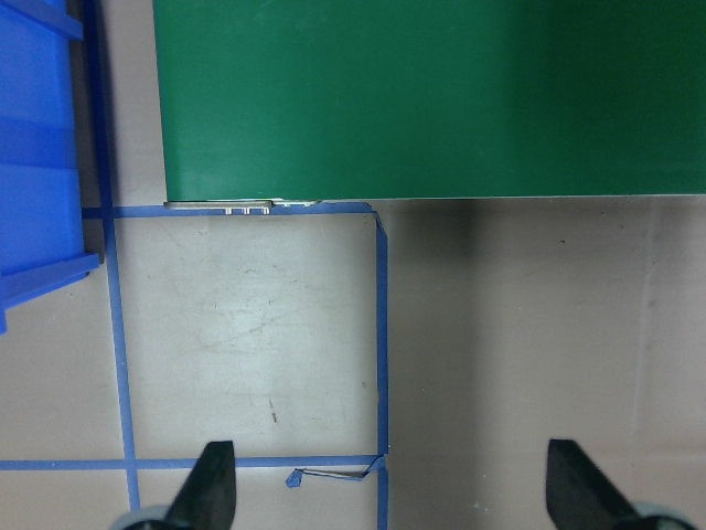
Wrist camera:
The gap from the gripper tips to the blue bin at 42,256 is around 13.6 inches.
